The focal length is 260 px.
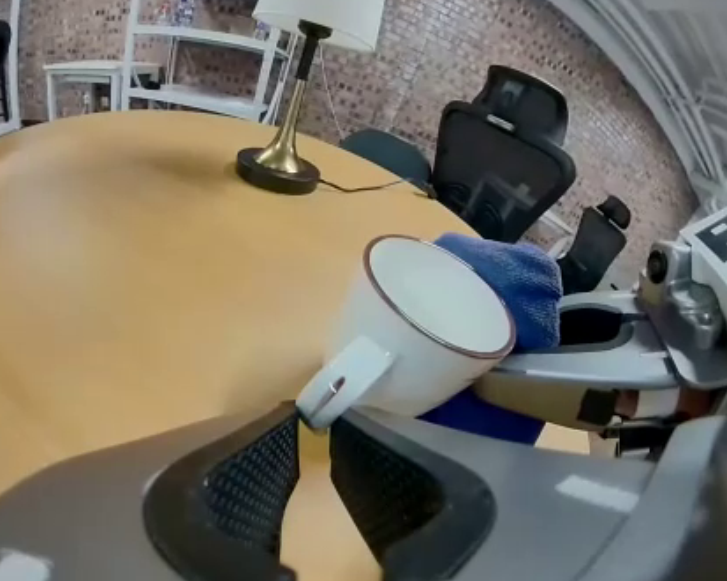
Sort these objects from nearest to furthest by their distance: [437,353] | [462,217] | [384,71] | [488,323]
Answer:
[437,353]
[488,323]
[462,217]
[384,71]

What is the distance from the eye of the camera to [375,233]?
0.361 m

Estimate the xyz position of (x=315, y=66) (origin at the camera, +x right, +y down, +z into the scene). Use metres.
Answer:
(-0.289, -1.695, 1.612)

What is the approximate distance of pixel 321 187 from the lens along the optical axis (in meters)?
0.410

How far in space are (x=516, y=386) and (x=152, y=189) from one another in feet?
1.213

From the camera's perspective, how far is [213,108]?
126.1cm

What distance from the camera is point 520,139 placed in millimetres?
706

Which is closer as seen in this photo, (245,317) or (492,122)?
(245,317)

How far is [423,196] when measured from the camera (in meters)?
0.616

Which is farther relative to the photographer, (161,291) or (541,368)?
(161,291)

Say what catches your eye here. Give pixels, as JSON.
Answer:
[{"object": "white ceramic mug", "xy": [435, 323]}]

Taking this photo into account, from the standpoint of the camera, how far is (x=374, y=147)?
3.463 feet

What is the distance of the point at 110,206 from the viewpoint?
0.184m

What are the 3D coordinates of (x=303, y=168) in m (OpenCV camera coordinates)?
(-0.086, -0.186, 0.371)

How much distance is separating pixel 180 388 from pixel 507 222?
3.289ft

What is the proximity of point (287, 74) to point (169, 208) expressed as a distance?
2.128 metres

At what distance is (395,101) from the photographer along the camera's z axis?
1.855 m

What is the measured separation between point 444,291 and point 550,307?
0.058m
